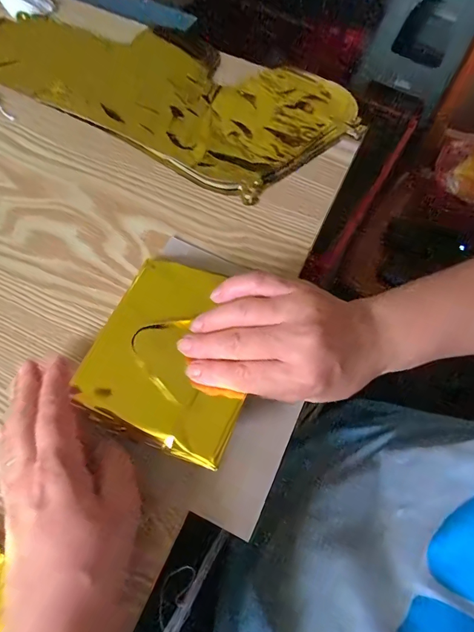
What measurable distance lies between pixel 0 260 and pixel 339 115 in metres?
0.385

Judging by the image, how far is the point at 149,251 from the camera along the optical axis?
36.1 cm

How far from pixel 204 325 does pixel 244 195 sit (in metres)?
0.179

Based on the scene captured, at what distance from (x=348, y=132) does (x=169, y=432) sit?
1.249ft

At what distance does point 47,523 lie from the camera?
0.206 m

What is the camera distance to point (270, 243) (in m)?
0.378

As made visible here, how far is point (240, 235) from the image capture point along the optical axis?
0.378 m

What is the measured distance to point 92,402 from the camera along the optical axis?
0.283m

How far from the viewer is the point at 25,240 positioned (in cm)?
35.5

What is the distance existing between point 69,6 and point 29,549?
62.8cm

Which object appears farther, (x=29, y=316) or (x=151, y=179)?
(x=151, y=179)

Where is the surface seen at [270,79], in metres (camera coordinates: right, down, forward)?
(0.039, -0.272, 0.469)

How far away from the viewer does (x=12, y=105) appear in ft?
1.414

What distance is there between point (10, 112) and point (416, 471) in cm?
50.7

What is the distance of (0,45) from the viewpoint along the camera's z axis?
456 millimetres

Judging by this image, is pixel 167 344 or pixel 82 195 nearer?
pixel 167 344

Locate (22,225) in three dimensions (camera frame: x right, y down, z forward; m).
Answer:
(-0.197, -0.083, 0.362)

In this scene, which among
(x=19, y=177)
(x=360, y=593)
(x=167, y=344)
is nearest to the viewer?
(x=360, y=593)

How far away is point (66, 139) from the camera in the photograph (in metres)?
0.414

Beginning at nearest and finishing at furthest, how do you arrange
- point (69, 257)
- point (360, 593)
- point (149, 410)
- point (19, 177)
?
point (360, 593)
point (149, 410)
point (69, 257)
point (19, 177)

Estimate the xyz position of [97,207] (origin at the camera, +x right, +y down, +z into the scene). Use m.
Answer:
(-0.133, -0.103, 0.379)

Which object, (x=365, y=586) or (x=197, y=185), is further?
(x=197, y=185)

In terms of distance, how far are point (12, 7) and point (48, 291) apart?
1.373 ft
